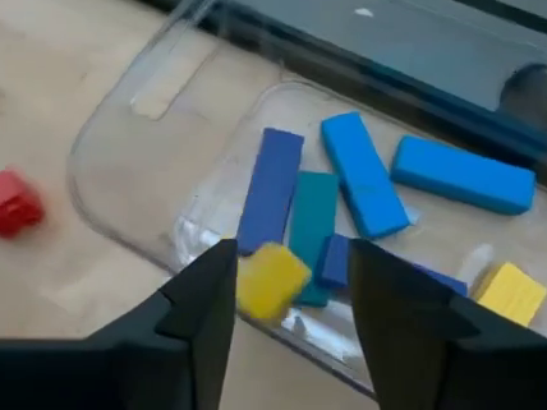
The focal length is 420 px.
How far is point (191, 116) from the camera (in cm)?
27.7
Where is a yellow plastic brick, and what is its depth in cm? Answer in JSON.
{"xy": [270, 281], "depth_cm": 14.6}
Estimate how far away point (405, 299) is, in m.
0.072
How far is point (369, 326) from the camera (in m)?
0.088
